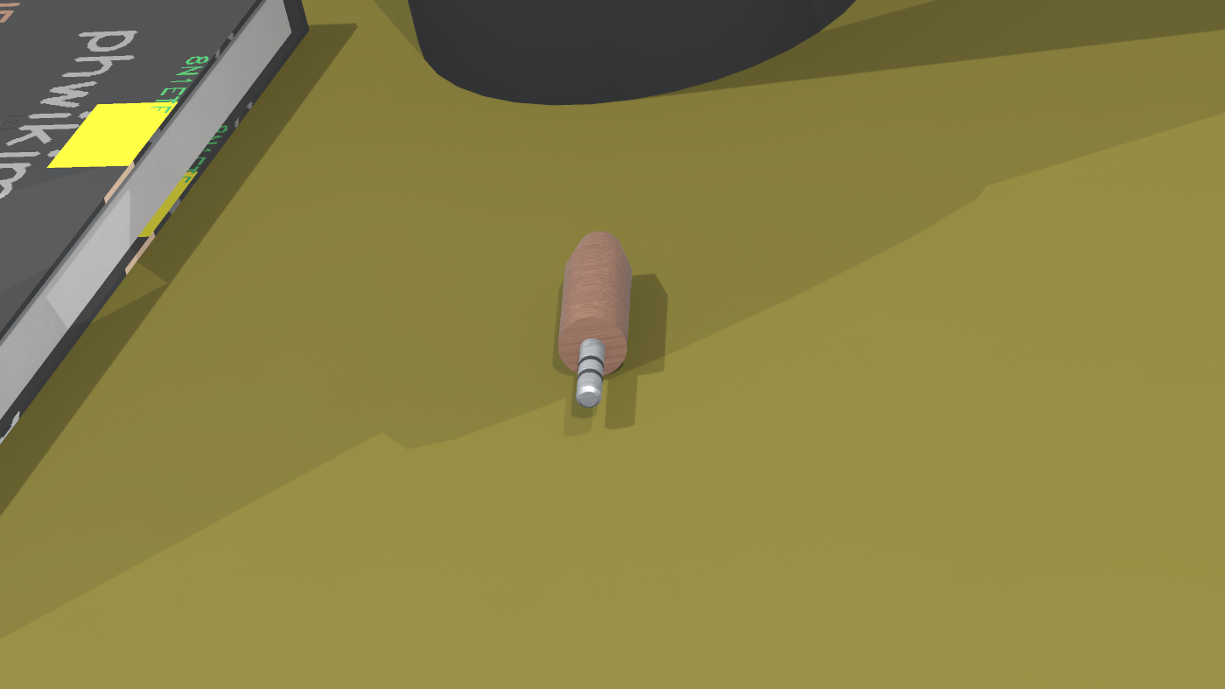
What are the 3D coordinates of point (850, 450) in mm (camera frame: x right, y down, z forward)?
(32, 14, 644)

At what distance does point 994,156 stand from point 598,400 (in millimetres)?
82

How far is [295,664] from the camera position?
62.7 centimetres

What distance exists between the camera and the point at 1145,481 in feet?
2.043

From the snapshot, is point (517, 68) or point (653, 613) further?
point (517, 68)

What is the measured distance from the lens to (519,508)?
649 mm

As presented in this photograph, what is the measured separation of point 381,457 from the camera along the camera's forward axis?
2.191 ft

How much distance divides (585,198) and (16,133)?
0.307 ft

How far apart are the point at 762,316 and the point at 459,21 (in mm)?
97

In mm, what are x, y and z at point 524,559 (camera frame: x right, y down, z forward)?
(-12, 28, 637)

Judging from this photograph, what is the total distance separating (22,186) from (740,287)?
0.118 metres

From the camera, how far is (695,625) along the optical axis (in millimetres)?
615

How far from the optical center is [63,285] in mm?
716

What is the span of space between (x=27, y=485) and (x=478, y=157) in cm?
9.8

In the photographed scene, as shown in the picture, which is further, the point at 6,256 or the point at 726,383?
the point at 6,256

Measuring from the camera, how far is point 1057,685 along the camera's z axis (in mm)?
587

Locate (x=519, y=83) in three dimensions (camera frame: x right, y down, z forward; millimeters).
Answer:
(-15, -41, 751)

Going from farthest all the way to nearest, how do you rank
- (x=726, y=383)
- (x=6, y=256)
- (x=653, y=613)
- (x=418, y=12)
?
(x=418, y=12)
(x=6, y=256)
(x=726, y=383)
(x=653, y=613)

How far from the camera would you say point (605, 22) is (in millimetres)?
740

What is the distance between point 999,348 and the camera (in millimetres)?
659

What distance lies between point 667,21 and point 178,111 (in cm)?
7.8

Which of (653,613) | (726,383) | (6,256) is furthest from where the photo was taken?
(6,256)
